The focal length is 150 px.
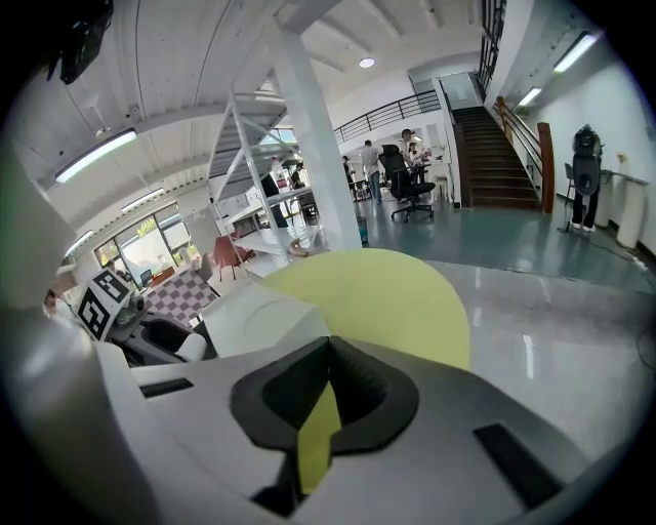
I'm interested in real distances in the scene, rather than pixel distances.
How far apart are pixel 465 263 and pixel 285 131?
732.7 centimetres

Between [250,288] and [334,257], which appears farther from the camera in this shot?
[334,257]

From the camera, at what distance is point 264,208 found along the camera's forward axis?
1055 mm

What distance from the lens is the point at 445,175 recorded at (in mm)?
2217

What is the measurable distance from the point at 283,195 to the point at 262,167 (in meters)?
0.763

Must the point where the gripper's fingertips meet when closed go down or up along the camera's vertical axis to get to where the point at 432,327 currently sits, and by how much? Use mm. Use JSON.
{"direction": "down", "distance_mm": 52}

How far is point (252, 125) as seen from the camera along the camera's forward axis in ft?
2.866

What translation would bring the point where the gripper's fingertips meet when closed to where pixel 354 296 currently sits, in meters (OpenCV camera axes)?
(0.057, 0.028, 0.218)

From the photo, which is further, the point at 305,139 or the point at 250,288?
the point at 305,139

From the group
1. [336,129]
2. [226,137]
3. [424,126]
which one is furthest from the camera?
[336,129]

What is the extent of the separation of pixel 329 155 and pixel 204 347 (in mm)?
1343

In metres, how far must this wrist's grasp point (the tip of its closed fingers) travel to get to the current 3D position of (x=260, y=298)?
0.201

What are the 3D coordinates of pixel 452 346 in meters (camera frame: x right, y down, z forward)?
(0.165, 0.119, 0.162)

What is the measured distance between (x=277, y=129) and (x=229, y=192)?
522.2 centimetres

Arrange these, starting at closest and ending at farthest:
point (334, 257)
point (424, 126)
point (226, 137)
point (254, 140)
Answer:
1. point (334, 257)
2. point (226, 137)
3. point (254, 140)
4. point (424, 126)

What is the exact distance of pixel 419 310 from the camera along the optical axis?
238 millimetres

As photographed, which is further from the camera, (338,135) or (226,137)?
(338,135)

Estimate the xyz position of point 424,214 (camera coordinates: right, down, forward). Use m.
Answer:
(1.436, -0.669, 2.111)

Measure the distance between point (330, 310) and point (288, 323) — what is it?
0.136m

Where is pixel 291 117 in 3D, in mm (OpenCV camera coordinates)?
(-321, -1168, 1000)

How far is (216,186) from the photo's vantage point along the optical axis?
4.064 m

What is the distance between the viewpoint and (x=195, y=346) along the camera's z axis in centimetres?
18.1

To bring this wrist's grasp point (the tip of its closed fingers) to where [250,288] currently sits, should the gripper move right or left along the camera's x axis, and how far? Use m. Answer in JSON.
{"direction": "left", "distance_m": 0.171}

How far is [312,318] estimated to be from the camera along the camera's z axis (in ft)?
0.647

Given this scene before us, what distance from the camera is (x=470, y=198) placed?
1.837m

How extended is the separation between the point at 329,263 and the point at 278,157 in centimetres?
142.1

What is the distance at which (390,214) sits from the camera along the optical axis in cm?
262.3
